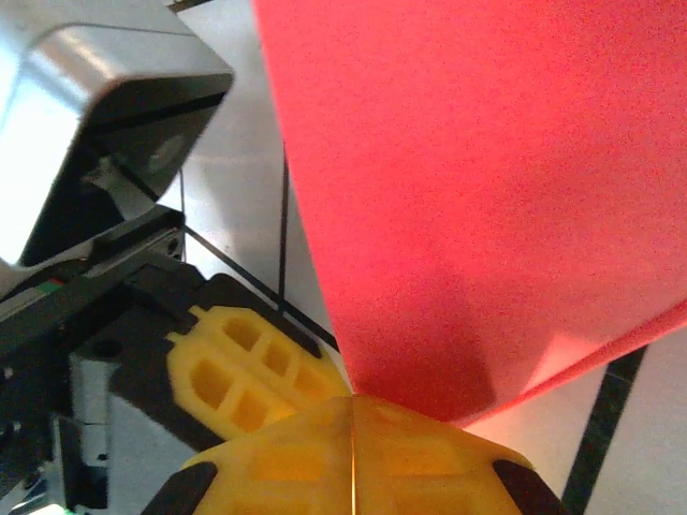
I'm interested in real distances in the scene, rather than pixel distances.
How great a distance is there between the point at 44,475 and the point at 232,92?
130 millimetres

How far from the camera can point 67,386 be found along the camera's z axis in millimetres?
97

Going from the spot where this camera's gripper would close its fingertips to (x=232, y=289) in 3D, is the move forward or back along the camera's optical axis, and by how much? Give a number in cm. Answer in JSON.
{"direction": "forward", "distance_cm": 3.1}

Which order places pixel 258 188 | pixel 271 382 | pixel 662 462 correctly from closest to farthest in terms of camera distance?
pixel 662 462 < pixel 271 382 < pixel 258 188

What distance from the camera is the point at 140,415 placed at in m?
0.083

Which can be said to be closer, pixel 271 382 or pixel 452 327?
pixel 452 327

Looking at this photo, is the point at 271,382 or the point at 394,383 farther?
the point at 271,382

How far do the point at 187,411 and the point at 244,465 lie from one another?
0.093 feet

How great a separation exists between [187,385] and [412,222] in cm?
6.1

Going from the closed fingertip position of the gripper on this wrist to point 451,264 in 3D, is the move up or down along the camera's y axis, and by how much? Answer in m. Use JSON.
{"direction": "up", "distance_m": 0.034}

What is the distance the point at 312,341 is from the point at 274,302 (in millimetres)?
30

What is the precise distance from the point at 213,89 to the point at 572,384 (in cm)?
8.3

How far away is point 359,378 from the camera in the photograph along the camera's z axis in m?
0.085

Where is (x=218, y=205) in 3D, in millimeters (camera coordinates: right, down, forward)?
(-52, -24, 178)

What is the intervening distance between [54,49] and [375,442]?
7.2 centimetres

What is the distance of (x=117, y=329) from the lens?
97 mm

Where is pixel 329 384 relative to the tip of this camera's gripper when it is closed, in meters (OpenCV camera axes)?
(-0.006, 0.000, 0.025)

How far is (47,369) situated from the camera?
0.090 metres

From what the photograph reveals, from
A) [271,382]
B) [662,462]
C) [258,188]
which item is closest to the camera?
[662,462]

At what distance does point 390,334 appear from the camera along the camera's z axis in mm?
74

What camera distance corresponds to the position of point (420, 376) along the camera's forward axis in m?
0.075

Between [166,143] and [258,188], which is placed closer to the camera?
[166,143]

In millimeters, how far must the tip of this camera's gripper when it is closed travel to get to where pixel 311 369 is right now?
28

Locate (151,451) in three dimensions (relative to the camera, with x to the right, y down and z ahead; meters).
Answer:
(-0.039, 0.038, 0.085)

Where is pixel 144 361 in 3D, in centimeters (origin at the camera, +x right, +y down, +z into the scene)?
(-4.3, 2.2, 9.2)

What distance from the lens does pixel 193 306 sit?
0.361 ft

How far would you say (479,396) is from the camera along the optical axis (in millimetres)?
71
